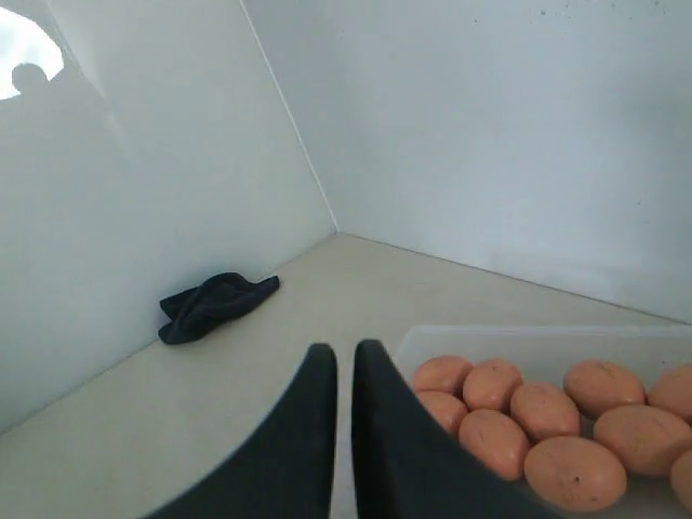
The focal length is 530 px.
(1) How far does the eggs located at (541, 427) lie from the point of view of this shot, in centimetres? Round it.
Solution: Maybe 36 cm.
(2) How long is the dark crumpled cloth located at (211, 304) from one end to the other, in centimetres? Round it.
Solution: Looks like 21 cm.
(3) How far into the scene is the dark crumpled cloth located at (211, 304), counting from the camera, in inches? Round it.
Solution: Depth: 34 in.
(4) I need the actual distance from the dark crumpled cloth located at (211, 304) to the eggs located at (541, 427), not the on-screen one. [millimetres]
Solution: Roughly 605 mm.
